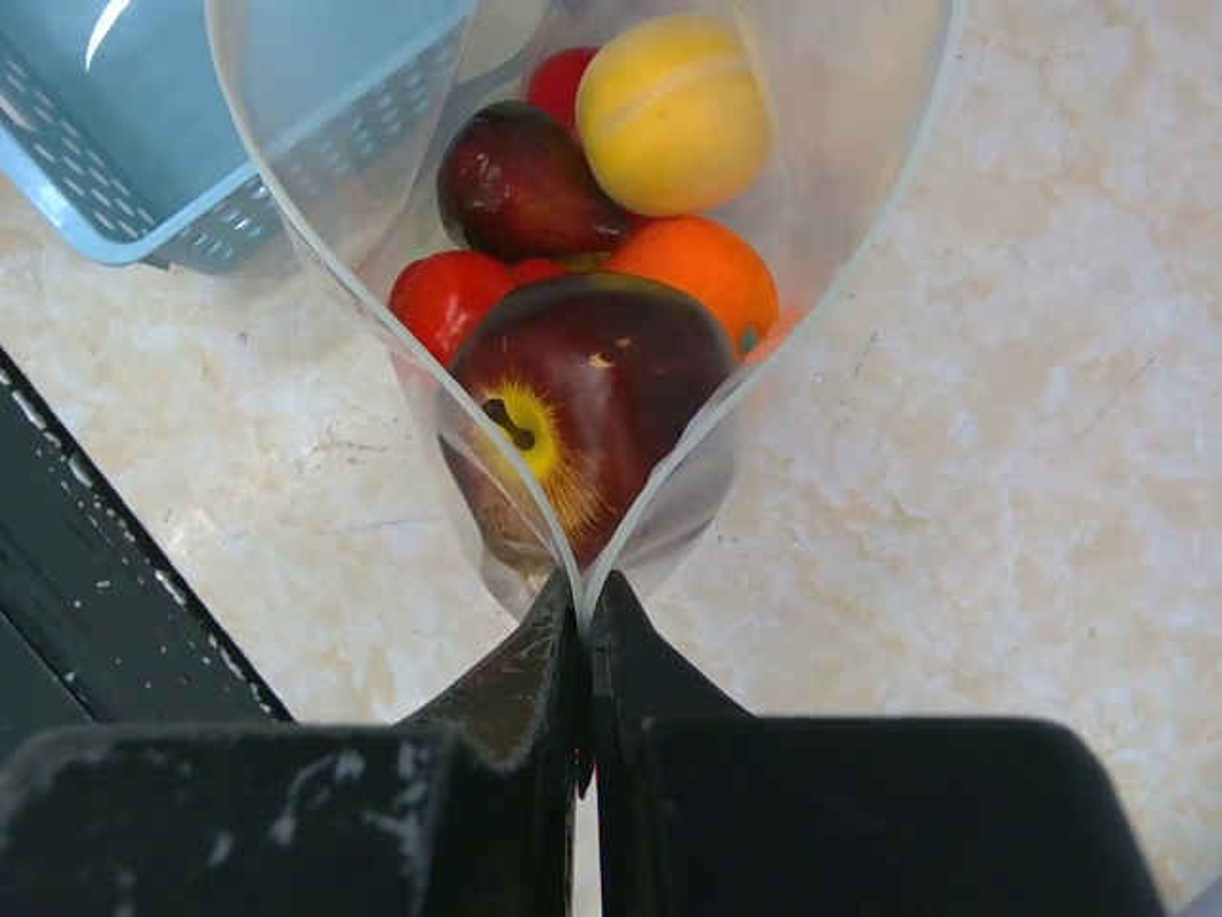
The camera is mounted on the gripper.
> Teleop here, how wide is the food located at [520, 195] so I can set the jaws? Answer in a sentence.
The real width of the food located at [520, 195] is roughly 4.9 centimeters.
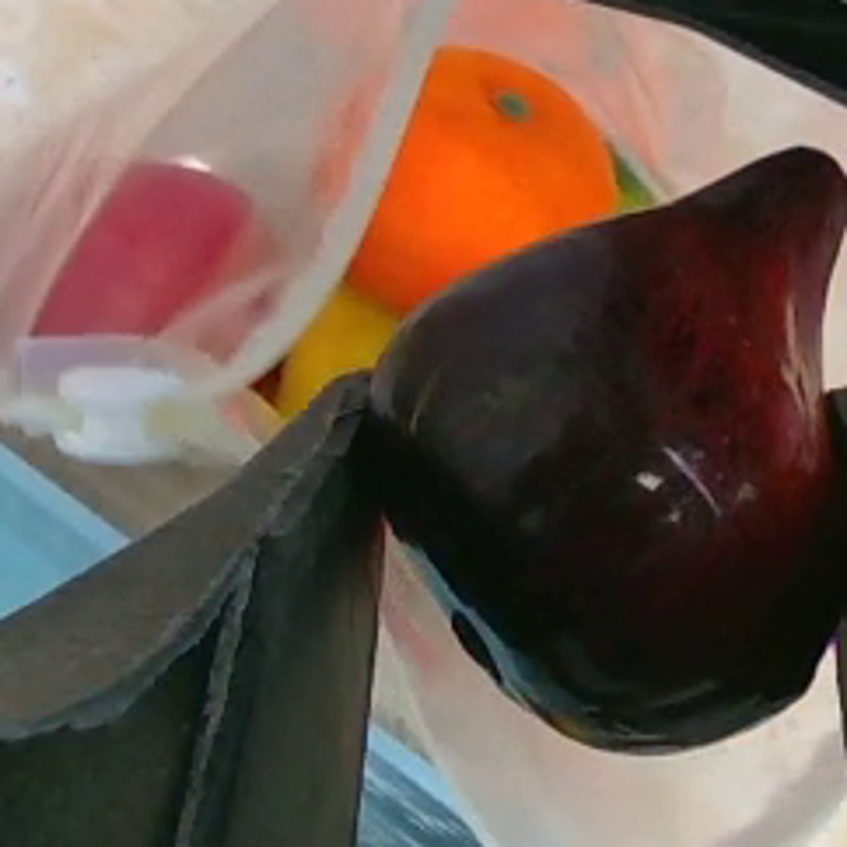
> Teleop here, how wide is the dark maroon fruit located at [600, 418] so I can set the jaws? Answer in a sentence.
The real width of the dark maroon fruit located at [600, 418] is roughly 4.2 centimeters.
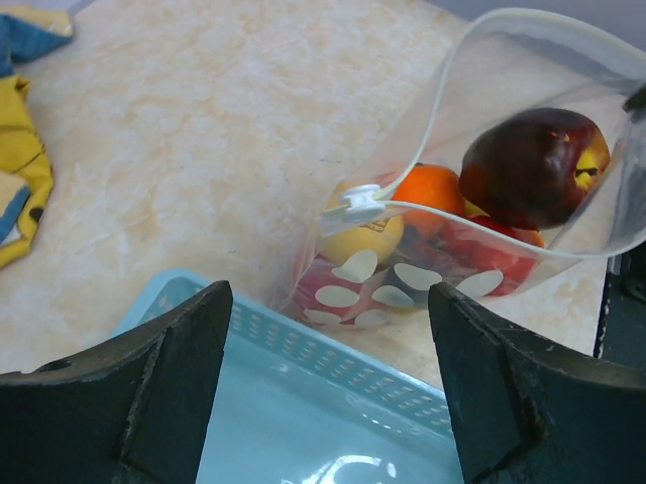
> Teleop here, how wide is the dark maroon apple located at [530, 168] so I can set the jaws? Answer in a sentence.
The real width of the dark maroon apple located at [530, 168] is roughly 6.8 centimeters.
